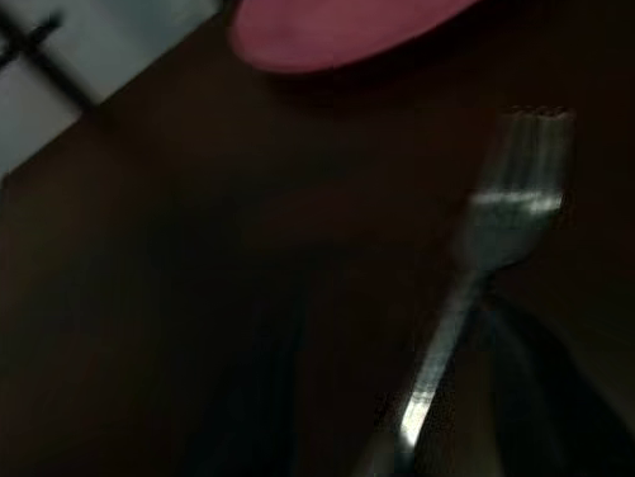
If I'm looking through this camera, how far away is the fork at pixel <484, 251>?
Somewhere near 0.146m.
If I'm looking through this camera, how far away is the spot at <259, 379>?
Somewhere near 0.073m.
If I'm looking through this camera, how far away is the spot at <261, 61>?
Somewhere near 0.280m.
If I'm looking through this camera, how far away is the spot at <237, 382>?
Somewhere near 0.074m.
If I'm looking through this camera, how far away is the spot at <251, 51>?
Somewhere near 0.293m.
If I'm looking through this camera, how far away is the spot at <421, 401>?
Somewhere near 0.119m.
